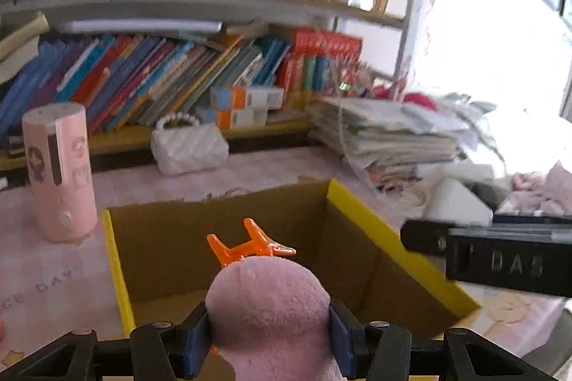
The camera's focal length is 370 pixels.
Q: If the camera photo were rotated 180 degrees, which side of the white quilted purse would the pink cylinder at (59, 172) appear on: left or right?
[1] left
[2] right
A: [2]
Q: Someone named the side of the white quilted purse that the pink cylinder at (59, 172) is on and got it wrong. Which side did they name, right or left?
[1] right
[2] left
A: [1]
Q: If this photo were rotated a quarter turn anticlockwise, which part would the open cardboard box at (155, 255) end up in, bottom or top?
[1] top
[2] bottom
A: [2]
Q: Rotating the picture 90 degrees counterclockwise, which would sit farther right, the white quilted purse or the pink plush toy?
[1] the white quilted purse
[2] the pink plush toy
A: [2]
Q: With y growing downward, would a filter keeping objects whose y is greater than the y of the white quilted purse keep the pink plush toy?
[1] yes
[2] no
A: [1]
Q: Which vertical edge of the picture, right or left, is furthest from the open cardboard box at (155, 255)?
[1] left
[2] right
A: [2]
